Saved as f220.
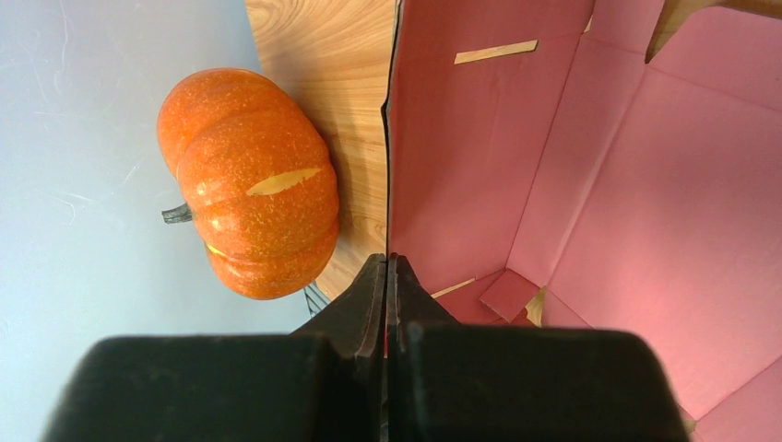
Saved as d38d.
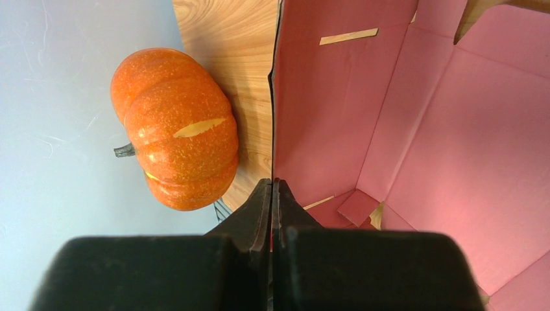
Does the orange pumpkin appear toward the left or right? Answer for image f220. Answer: Left.
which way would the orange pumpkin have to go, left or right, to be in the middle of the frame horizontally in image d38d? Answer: Right.
